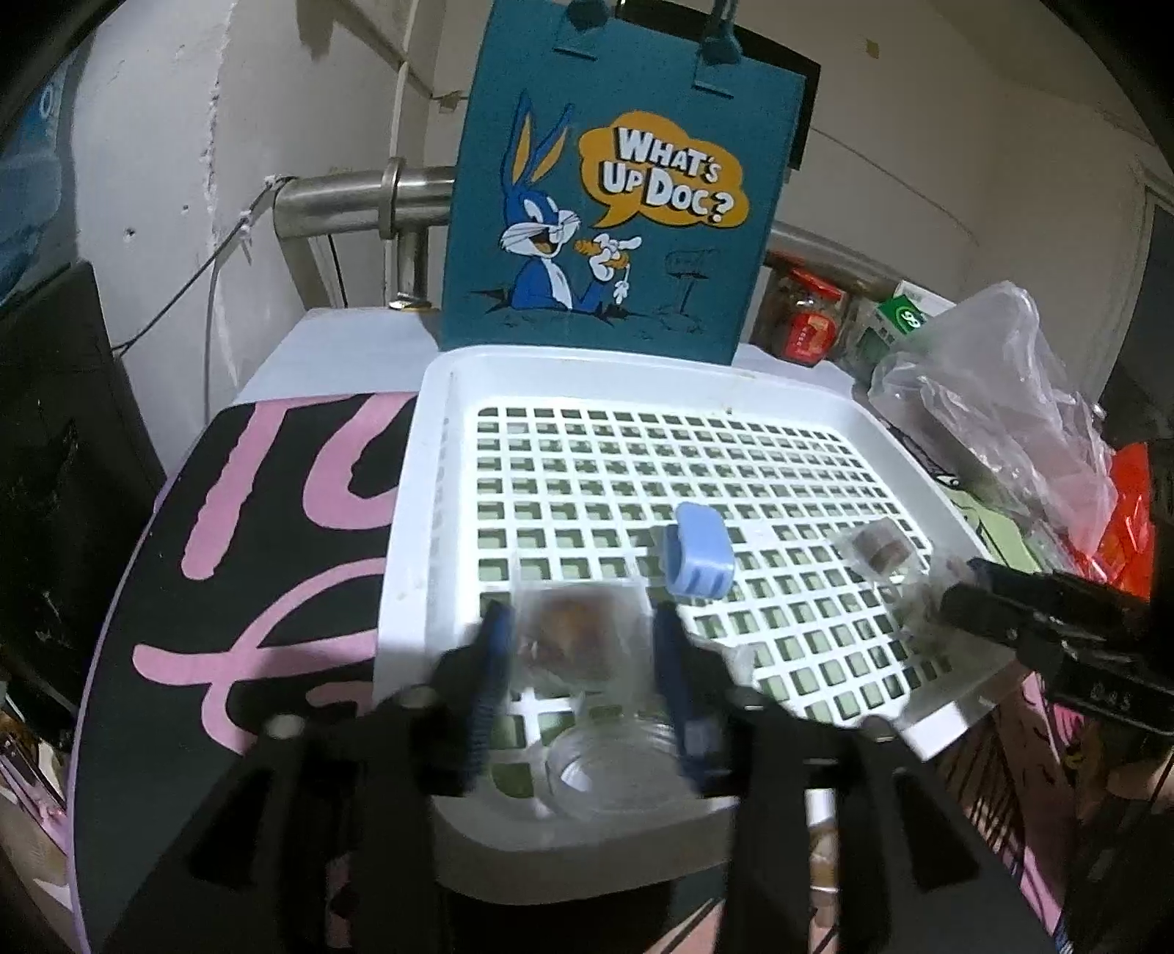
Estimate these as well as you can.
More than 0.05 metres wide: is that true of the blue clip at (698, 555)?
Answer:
no
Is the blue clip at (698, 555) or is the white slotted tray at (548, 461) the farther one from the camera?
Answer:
white slotted tray
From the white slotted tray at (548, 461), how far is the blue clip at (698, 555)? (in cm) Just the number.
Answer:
9.4
